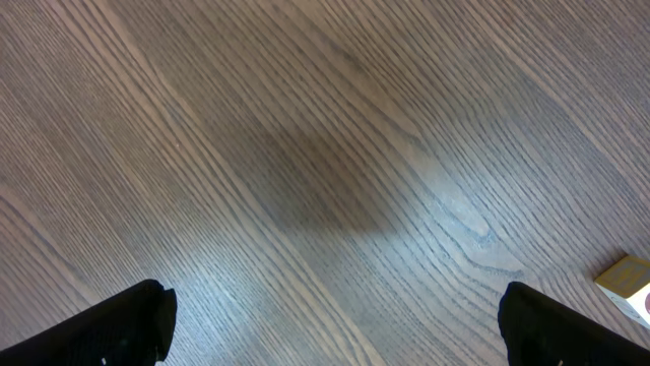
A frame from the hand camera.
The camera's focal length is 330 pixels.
1. Compute the distance between the fingertips and the wooden cube located at <624, 283>. (in millimetres) Just the number.
225
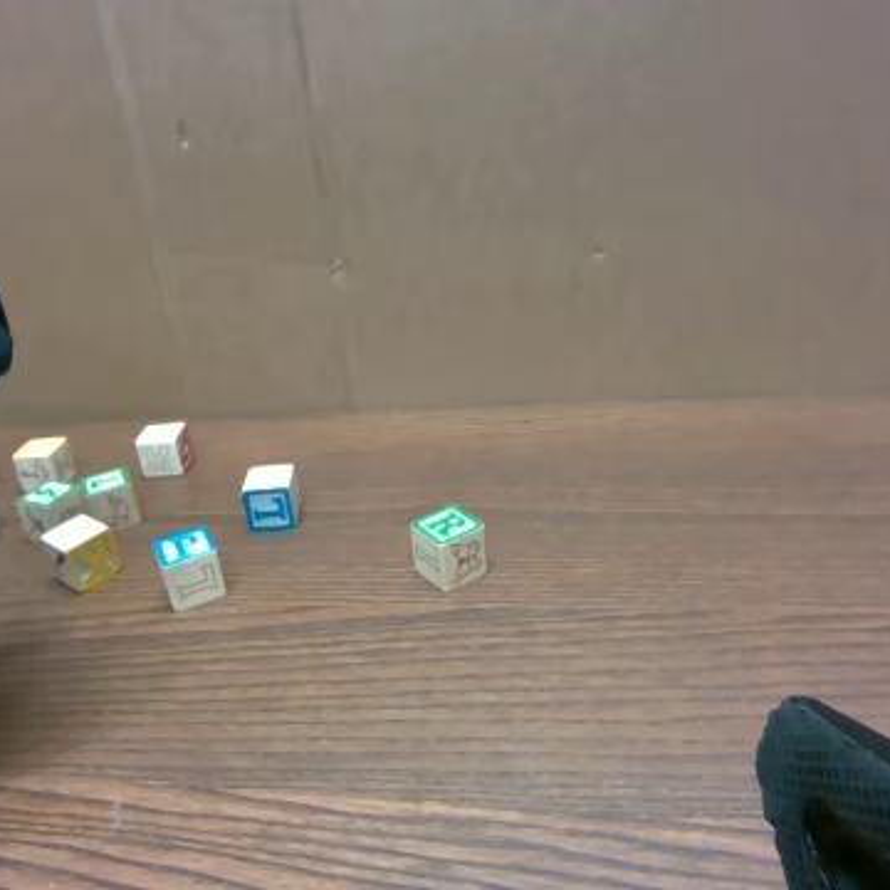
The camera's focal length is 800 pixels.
2. Compute the distance between the fingertips and the wooden cube located at <80, 542>. (in millimetres) Just the number.
399
